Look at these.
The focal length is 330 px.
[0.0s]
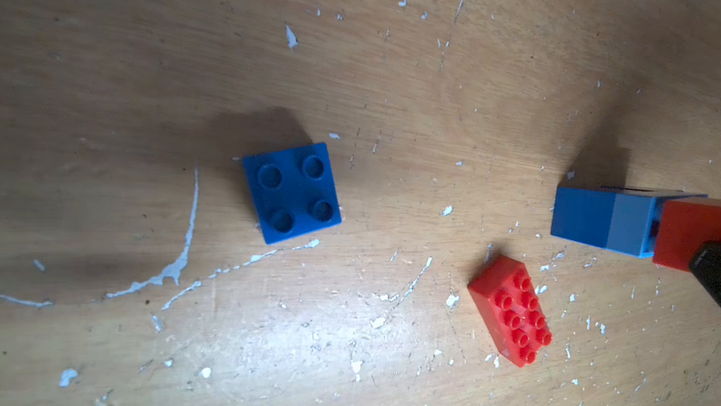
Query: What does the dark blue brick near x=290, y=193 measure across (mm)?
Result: About 31 mm
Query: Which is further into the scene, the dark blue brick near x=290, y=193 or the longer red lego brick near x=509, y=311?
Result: The longer red lego brick
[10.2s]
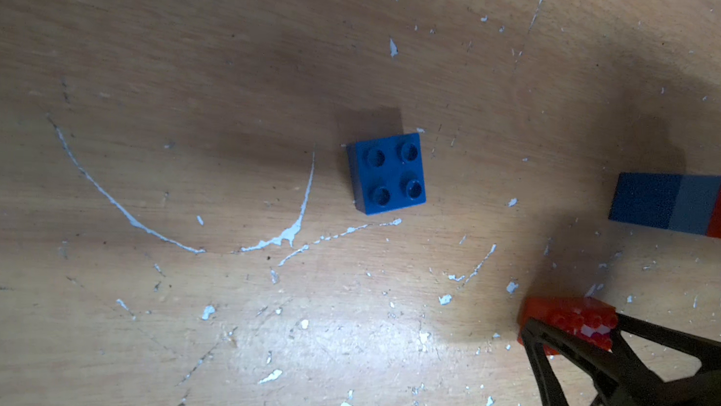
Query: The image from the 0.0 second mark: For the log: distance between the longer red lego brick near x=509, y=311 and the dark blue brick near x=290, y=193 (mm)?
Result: About 148 mm
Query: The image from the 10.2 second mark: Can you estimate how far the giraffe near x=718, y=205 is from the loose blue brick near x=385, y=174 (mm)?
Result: About 182 mm
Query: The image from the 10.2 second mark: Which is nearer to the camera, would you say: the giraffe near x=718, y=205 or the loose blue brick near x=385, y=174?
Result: The loose blue brick
